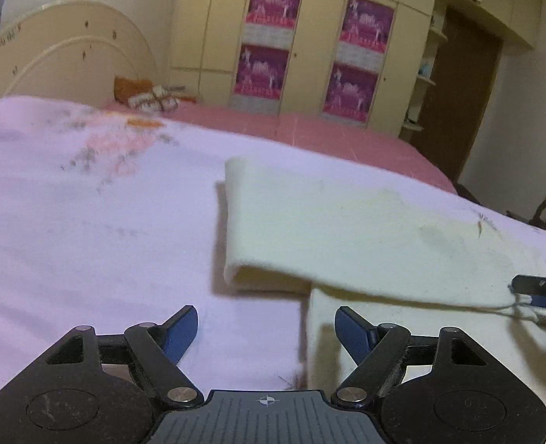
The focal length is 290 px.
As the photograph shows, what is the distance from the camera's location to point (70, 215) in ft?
0.530

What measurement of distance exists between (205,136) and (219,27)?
7.261 ft

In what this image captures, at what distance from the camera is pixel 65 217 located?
15.9 centimetres

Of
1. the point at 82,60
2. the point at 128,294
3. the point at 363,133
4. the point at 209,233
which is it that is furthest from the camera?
the point at 363,133

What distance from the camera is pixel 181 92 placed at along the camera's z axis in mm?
2121

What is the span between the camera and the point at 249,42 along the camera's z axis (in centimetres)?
200.4

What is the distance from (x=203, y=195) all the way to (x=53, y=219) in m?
0.112

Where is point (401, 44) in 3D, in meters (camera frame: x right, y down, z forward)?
(1.068, -1.492, 1.929)

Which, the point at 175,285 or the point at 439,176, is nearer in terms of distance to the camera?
the point at 175,285

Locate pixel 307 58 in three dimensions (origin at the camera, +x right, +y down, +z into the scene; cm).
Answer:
(27.8, -131.3, 207.1)

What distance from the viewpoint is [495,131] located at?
97.16 inches

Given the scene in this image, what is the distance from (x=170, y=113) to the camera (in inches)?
59.90

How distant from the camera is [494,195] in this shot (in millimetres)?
2483

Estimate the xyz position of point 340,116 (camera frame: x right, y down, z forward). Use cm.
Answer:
(57.0, -90.1, 232.4)

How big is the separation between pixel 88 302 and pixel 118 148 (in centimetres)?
18.1

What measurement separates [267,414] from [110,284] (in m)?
0.113

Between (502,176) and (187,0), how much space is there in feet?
11.136

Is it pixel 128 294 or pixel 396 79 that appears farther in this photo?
pixel 396 79

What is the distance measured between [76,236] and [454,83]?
3385 mm

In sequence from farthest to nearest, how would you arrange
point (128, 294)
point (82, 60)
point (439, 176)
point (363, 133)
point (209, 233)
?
point (363, 133), point (439, 176), point (82, 60), point (209, 233), point (128, 294)

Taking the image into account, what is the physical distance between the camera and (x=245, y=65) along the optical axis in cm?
211.0

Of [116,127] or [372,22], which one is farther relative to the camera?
[372,22]

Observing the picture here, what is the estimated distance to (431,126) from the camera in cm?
268.7
